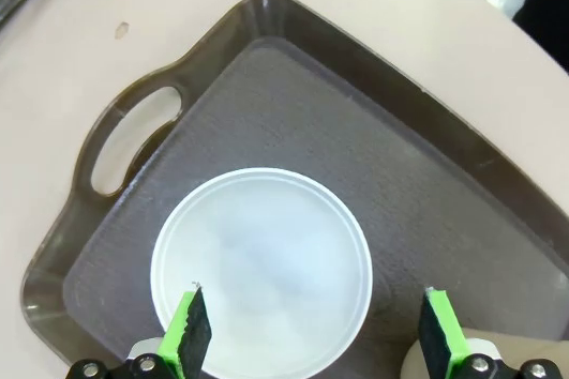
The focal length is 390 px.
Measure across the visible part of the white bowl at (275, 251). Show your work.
Physical span ≈ 11.4 cm
Edges: (187, 195), (339, 355)
Span in pixels = √((339 − 187)² + (355 − 195)²) = 221 px
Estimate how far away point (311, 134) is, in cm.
26.2
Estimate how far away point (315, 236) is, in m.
0.221
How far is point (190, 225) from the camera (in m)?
0.198
